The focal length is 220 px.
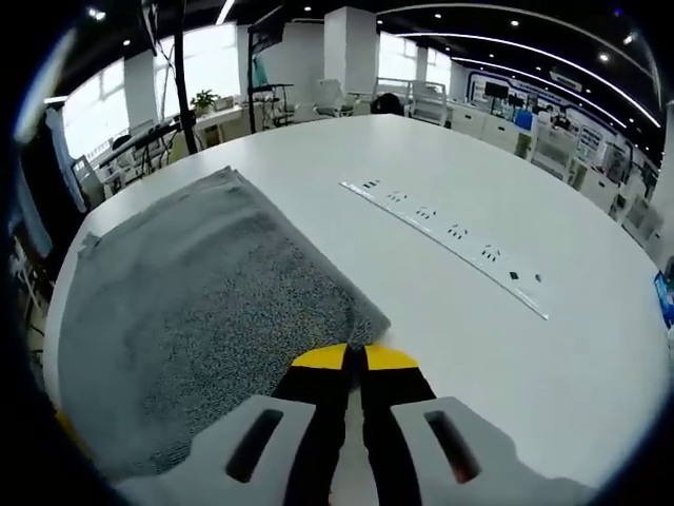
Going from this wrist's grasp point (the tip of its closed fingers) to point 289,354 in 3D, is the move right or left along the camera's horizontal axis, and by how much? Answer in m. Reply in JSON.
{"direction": "left", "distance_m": 0.045}

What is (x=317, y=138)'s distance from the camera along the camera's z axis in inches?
18.40

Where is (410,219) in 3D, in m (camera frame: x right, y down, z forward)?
(0.063, -0.026, 0.224)

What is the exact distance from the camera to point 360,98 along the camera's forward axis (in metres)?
3.07

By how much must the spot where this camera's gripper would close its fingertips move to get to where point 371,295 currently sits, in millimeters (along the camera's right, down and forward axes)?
(4, -20, 26)

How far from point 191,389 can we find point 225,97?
3.21 meters

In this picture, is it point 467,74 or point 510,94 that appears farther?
point 467,74

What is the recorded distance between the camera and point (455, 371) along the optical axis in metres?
0.11

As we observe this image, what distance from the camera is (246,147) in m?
0.45

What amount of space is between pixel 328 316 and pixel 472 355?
0.10 meters

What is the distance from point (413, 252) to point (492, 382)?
12.4 cm

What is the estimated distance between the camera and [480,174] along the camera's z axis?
0.34m

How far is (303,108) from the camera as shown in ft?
9.06

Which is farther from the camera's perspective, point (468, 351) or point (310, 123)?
point (310, 123)

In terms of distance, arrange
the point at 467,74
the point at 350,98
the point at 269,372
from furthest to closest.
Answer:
the point at 467,74 → the point at 350,98 → the point at 269,372

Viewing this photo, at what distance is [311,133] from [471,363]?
0.57 meters

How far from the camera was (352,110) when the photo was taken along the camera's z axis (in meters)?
3.10

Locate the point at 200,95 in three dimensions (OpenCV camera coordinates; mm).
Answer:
(-1925, -1929, 1896)

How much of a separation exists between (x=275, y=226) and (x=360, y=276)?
9.0 centimetres

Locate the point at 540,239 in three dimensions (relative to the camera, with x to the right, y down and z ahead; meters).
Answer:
(0.243, -0.006, 0.206)

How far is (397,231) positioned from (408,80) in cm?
279.2

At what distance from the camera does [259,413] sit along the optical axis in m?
0.05

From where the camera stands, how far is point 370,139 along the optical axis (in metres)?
0.46

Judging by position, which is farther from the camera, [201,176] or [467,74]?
[467,74]

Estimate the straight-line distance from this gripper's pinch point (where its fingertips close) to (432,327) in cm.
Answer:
4.4

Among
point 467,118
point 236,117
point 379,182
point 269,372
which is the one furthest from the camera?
point 467,118

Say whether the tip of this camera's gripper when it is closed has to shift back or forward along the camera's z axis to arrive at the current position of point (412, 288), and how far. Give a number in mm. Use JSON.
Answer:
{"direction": "forward", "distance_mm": 31}
